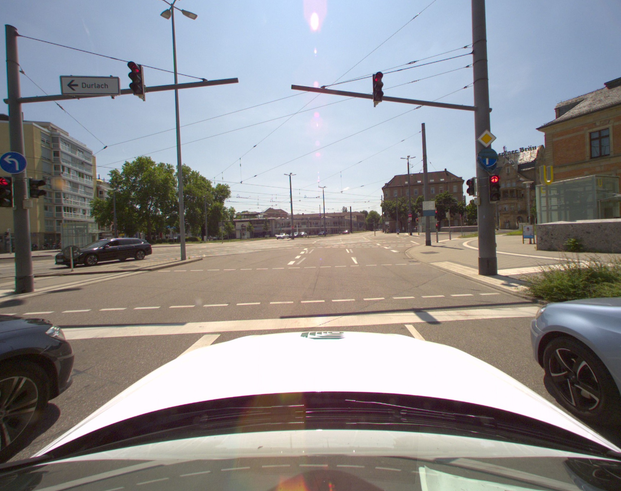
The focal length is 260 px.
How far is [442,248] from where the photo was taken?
18311 millimetres

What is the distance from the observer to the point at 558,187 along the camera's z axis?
18.3 meters

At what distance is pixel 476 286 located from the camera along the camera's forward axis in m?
6.95

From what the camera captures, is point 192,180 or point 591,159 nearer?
point 591,159

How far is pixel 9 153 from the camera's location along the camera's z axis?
7374mm

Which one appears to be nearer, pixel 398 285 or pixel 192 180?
pixel 398 285

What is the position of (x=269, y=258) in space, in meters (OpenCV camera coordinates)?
(-2.46, 0.77, 16.04)

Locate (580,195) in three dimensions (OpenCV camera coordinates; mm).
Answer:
(18341, -3316, 17090)

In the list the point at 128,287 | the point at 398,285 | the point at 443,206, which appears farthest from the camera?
the point at 443,206

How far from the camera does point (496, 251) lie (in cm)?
1413

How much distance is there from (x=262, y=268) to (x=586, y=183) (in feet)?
71.3

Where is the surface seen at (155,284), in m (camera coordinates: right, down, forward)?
(-4.84, 1.20, 8.52)

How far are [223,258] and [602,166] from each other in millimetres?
32516

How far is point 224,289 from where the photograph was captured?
24.3ft

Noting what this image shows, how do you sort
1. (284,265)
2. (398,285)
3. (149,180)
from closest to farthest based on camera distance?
(398,285) < (284,265) < (149,180)

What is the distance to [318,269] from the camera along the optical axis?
438 inches

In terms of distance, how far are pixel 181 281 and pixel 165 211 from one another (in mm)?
60131

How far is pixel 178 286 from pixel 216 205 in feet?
229

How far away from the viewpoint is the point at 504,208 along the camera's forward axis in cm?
7639

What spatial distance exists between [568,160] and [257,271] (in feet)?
103

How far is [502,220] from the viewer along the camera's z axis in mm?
77511

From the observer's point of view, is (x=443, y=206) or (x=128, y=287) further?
(x=443, y=206)

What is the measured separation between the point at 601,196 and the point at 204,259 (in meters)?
25.7
